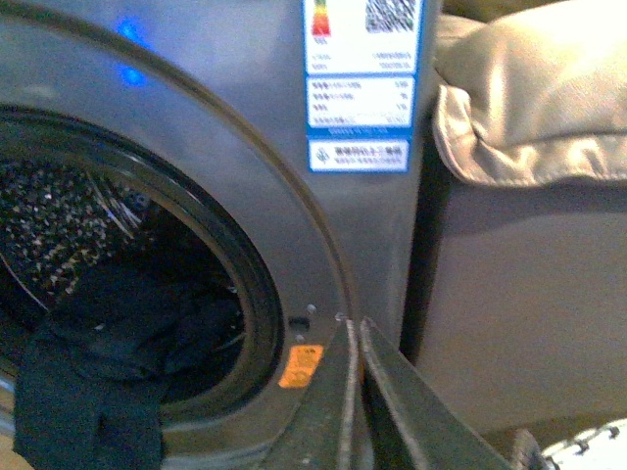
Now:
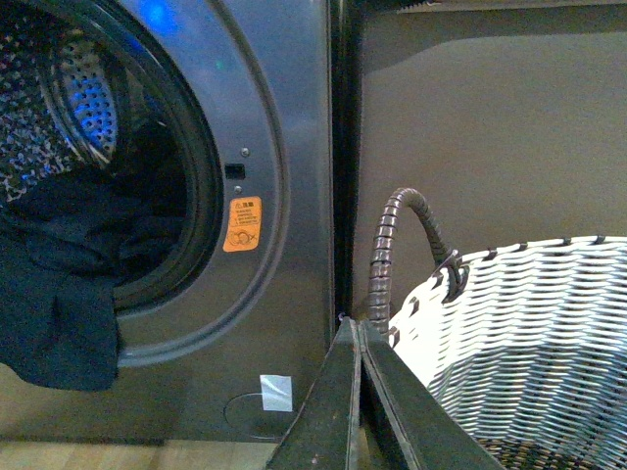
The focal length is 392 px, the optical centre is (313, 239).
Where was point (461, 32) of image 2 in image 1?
[550, 208]
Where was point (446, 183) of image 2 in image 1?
[516, 333]
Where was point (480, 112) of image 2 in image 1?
[561, 276]
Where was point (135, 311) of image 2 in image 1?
[182, 425]
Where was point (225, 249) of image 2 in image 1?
[281, 384]
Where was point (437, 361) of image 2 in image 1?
out of view
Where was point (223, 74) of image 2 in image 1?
[295, 245]
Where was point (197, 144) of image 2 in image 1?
[260, 297]
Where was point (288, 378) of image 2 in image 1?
out of view
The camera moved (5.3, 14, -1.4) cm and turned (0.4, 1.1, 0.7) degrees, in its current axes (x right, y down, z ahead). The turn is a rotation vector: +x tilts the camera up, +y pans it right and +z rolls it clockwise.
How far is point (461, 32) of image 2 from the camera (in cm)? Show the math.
Same point in image 1: (550, 208)
Lens distortion: small
Without the rotation = (550, 208) rotated by (-0.4, -1.1, -0.7) degrees = (539, 208)
Shift in y = 208 - 32 = 176 px
Pixels from centre = 208 - 239 = -31 px
Depth = (focal length * move down - pixels from centre * move ahead) / shift = (392 * 14 - (-31) * (-1.4)) / 176 = (5488 - 43.4) / 176 = 5444.6 / 176 = 30.9 cm
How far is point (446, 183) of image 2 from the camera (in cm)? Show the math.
Same point in image 1: (516, 333)
Lens distortion: small
Without the rotation = (516, 333) rotated by (-0.4, -1.1, -0.7) degrees = (508, 333)
Shift in y = 333 - 183 = 150 px
Pixels from centre = 333 - 239 = 94 px
Depth = (focal length * move down - pixels from centre * move ahead) / shift = (392 * 14 - 94 * (-1.4)) / 150 = (5488 - (-131.6)) / 150 = 5619.6 / 150 = 37.5 cm
